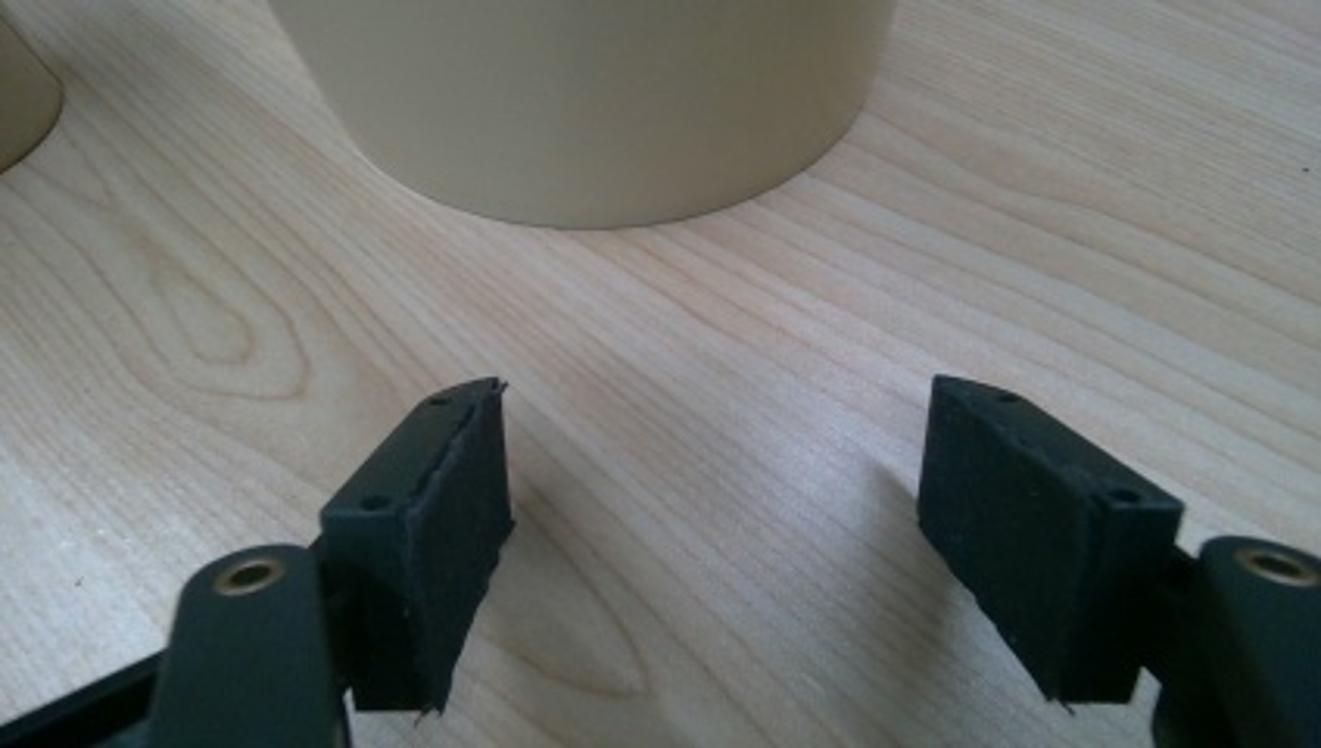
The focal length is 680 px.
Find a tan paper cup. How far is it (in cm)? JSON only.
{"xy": [556, 113], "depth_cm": 11.2}
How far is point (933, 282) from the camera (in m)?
0.129
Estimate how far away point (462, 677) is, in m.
0.094
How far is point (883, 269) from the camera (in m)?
0.130
